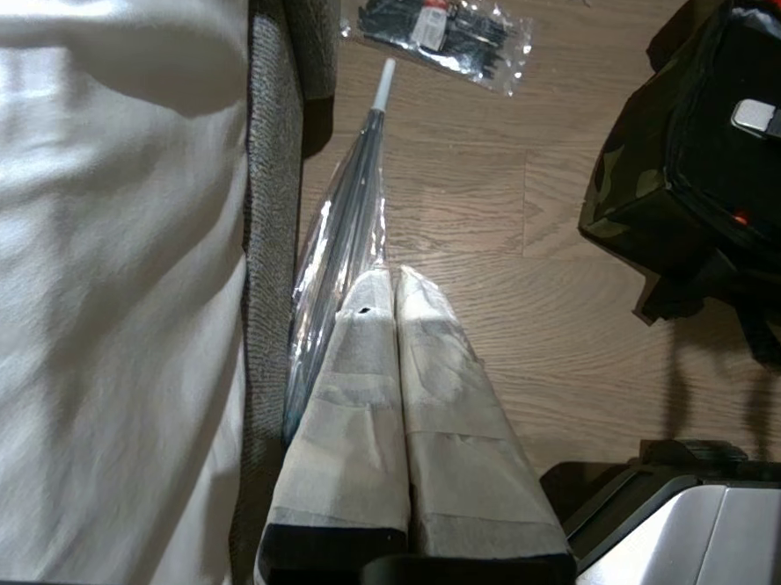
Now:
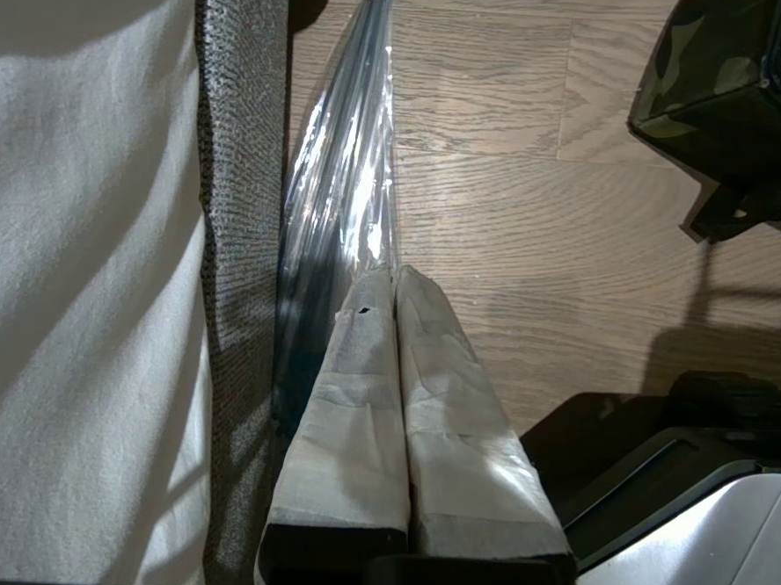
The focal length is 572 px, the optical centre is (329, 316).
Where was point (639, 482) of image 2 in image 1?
[607, 508]
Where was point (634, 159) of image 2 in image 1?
[587, 256]
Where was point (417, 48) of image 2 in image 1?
[403, 170]
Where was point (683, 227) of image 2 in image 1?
[635, 312]
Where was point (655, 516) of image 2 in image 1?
[619, 528]
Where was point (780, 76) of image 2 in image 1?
[678, 180]
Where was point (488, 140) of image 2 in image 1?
[465, 241]
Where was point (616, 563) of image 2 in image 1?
[590, 575]
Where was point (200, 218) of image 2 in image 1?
[241, 257]
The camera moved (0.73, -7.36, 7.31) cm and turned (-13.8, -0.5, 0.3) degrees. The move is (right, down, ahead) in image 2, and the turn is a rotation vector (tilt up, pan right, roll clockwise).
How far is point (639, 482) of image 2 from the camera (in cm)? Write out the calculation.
In image 1: (607, 508)
Lens distortion: small
Corrected for the turn = (607, 508) rotated by (13.8, 0.5, -0.3) degrees = (600, 363)
Shift in y = 363 − 482 = -119 px
Pixels from centre = 363 − 316 = 47 px
Depth = (focal length × move down − pixels from centre × move ahead) / shift = (572 × (-7.36) − 47 × 7.31) / (-119) = (-4209.92 − 343.57) / (-119) = -4553.49 / (-119) = 38.3 cm
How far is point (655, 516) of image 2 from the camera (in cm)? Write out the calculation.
In image 1: (619, 528)
Lens distortion: small
Corrected for the turn = (619, 528) rotated by (13.8, 0.5, -0.3) degrees = (610, 381)
Shift in y = 381 − 516 = -135 px
Pixels from centre = 381 − 316 = 65 px
Depth = (focal length × move down − pixels from centre × move ahead) / shift = (572 × (-7.36) − 65 × 7.31) / (-135) = (-4209.92 − 475.15) / (-135) = -4685.07 / (-135) = 34.7 cm
